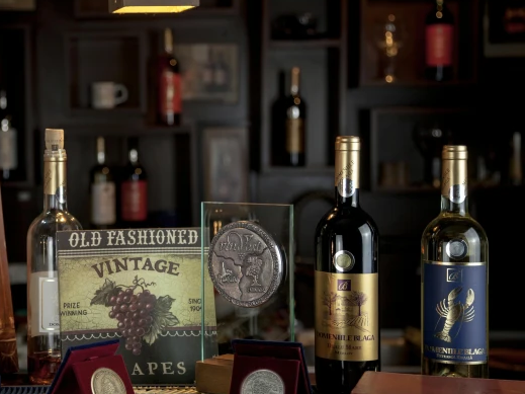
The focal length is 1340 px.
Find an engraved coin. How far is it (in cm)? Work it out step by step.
Position in the image: (246, 263)
Edges: (233, 223), (258, 305)
Apparent size = √((258 − 233)² + (305 − 223)²) = 86 px
Physical size ≈ 10.5 cm
Depth = focal length × physical size ÷ apparent size = 1340 × 10.5 ÷ 86 = 163.6 cm
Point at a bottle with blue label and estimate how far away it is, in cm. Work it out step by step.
Position in the image: (455, 282)
Edges: (453, 146), (455, 375)
Apparent size = √((455 − 453)² + (375 − 146)²) = 229 px
Physical size ≈ 27.1 cm
Depth = focal length × physical size ÷ apparent size = 1340 × 27.1 ÷ 229 = 158.6 cm
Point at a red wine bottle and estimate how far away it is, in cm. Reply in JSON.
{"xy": [439, 40], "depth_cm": 378.5}
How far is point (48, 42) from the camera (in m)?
3.994
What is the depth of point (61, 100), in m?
3.983
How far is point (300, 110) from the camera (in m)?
3.867
